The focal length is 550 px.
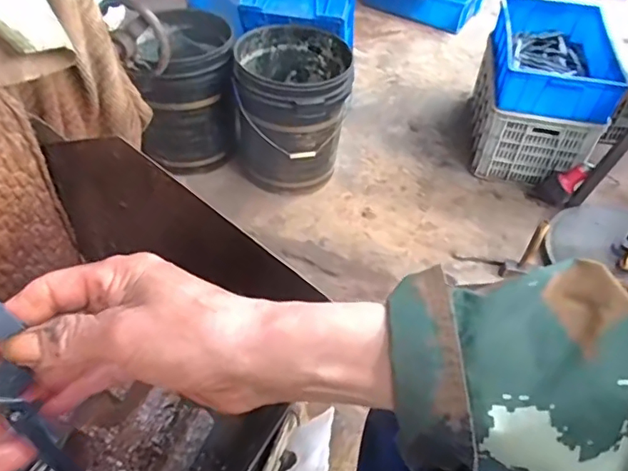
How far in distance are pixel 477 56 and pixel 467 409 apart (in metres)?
2.715

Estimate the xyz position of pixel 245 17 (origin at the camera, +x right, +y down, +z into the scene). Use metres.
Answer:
(-0.234, -0.749, 1.877)

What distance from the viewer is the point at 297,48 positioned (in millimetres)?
1850

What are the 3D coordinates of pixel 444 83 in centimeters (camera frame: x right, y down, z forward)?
(58.6, -68.2, 245.8)

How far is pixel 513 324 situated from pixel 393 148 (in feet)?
6.255

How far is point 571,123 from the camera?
175.6cm

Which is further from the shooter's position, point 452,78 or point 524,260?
point 452,78

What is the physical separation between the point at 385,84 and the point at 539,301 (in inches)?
89.79

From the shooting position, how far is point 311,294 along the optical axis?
1.419ft

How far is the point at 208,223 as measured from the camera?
44.8cm

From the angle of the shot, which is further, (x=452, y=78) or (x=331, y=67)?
(x=452, y=78)

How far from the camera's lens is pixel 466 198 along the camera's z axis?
1.938 meters

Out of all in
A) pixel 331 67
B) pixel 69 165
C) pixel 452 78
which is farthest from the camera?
pixel 452 78

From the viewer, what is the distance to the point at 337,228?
1749 mm

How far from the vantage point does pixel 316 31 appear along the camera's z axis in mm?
1781

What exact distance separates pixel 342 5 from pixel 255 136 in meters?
0.547

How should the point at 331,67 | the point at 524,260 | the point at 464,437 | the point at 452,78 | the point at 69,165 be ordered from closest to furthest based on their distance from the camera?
1. the point at 464,437
2. the point at 69,165
3. the point at 524,260
4. the point at 331,67
5. the point at 452,78

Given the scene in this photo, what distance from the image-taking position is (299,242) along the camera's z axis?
5.528ft

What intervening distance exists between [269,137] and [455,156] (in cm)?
82.4

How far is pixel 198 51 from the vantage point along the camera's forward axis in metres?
1.967

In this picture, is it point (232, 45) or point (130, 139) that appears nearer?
point (130, 139)

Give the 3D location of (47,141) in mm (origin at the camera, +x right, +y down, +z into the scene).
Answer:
(-239, -84, 490)

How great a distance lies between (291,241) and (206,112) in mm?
506
